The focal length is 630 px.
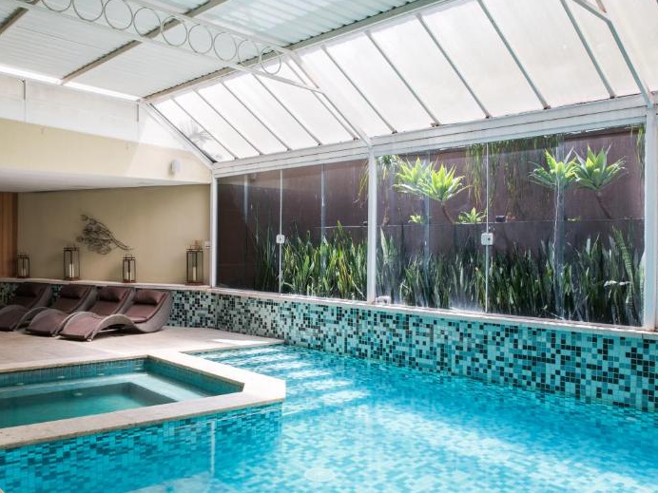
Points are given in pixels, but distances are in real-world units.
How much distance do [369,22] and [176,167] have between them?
5722 millimetres

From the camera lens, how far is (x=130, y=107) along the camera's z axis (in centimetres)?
1172

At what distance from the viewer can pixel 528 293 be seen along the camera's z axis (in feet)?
26.8

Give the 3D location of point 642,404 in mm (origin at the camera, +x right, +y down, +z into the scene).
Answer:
(3320, 1684, 7041)

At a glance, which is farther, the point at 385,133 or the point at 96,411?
the point at 385,133

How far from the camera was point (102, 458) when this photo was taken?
512 cm

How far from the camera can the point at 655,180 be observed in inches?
282

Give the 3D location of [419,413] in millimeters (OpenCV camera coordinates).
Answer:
(953, 1775, 6803)

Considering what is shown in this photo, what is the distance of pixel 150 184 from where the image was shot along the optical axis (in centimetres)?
1296

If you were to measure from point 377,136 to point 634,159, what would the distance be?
3.72m

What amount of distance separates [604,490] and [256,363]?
209 inches

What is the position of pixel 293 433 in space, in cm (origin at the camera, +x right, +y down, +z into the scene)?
(-34, 177, 596)

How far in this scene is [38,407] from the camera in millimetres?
6743

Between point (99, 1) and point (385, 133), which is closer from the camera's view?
point (99, 1)

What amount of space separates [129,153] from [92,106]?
106 cm

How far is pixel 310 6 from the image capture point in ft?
24.3

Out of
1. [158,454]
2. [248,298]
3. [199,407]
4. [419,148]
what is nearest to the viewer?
[158,454]

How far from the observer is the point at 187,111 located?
465 inches

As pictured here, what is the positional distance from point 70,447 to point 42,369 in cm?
319

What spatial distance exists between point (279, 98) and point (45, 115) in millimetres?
3951

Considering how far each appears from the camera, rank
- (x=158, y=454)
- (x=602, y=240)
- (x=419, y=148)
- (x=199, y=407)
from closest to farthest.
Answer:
(x=158, y=454)
(x=199, y=407)
(x=602, y=240)
(x=419, y=148)

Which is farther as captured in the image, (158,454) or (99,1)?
(99,1)

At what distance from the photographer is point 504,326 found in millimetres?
8189
